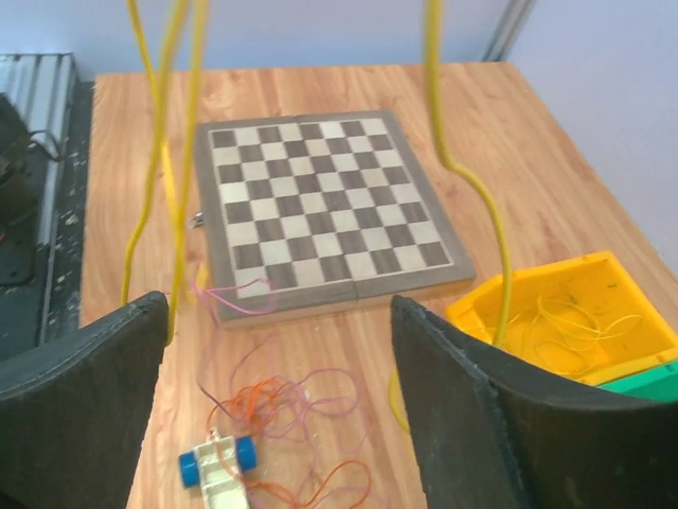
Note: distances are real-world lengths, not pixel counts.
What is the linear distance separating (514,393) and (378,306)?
1.432 ft

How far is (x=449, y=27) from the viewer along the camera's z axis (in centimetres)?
79.6

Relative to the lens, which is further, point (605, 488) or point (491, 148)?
point (491, 148)

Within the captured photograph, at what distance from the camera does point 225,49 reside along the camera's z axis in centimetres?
70.4

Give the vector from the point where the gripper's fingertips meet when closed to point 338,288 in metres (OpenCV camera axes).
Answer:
(0.018, 0.019, 0.333)

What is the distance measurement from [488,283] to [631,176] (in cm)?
34.1

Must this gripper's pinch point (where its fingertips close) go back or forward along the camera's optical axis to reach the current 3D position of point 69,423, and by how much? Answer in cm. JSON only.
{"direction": "back", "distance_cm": 6.8}

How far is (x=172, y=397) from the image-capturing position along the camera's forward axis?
41.0cm

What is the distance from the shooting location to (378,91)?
0.731 meters

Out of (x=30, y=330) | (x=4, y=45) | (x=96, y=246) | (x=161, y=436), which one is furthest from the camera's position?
(x=4, y=45)

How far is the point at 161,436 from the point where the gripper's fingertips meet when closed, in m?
0.313

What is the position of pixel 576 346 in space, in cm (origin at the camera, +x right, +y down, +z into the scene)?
(25.8, 10.0, 52.0)

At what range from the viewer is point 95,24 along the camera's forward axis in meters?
0.632

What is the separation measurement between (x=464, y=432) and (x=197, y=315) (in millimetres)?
411

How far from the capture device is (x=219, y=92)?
0.665 m

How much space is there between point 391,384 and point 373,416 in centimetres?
3.8

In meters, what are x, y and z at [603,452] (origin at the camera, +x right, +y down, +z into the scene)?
(0.029, 0.022, 0.054)

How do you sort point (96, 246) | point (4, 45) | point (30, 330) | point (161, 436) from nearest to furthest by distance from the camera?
point (161, 436) → point (30, 330) → point (96, 246) → point (4, 45)

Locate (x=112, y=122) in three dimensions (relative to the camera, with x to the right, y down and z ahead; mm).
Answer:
(-310, -181, 594)

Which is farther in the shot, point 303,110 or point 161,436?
point 303,110

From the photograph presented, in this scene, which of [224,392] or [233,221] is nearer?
[224,392]

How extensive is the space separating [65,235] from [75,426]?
497mm

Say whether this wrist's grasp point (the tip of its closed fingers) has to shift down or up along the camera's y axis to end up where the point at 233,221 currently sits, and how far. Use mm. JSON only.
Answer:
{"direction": "up", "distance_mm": 55}

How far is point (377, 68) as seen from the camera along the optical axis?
2.515ft

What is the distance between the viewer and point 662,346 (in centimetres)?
45.7

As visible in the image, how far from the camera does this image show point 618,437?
0.164 feet

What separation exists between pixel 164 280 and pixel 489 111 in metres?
0.568
